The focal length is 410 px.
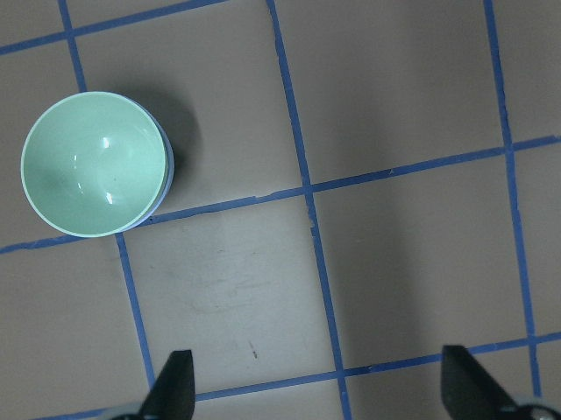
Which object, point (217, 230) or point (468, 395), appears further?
point (217, 230)

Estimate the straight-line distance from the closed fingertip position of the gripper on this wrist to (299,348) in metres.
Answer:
0.37

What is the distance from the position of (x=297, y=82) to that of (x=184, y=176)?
0.576 ft

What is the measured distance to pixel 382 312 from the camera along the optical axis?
505mm

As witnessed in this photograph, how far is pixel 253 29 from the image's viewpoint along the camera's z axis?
47.3cm

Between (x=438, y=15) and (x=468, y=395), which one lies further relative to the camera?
(x=438, y=15)

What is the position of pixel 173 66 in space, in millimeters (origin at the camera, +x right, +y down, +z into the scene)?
(-128, -172, 480)

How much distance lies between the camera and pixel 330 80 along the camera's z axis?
47.6 centimetres

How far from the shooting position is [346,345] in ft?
1.68

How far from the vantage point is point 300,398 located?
521 mm

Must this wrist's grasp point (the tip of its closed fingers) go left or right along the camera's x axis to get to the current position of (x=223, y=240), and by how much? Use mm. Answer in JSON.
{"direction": "left", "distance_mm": 86}

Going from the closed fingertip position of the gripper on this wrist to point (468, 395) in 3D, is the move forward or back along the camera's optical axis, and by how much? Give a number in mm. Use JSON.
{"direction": "back", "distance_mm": 36}

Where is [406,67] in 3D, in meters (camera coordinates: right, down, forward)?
(0.143, -0.168, 0.473)

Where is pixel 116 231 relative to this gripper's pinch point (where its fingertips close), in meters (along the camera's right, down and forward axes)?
(-0.185, -0.037, 0.262)

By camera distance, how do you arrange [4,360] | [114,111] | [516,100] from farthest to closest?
[4,360], [516,100], [114,111]

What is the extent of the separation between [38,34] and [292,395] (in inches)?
21.30

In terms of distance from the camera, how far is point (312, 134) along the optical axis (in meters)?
0.48

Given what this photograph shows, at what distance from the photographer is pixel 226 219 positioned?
498 mm

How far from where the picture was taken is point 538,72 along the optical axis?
469 millimetres

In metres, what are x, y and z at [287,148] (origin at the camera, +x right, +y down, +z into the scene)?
(0.006, -0.076, 0.487)

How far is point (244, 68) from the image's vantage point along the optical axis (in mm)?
478

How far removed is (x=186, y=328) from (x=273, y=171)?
0.23 meters

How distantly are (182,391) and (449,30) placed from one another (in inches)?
19.05

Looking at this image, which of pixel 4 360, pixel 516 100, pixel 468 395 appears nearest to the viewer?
pixel 468 395

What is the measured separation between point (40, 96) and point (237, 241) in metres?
0.29

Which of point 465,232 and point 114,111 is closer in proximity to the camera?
point 114,111

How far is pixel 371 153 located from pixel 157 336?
0.35 metres
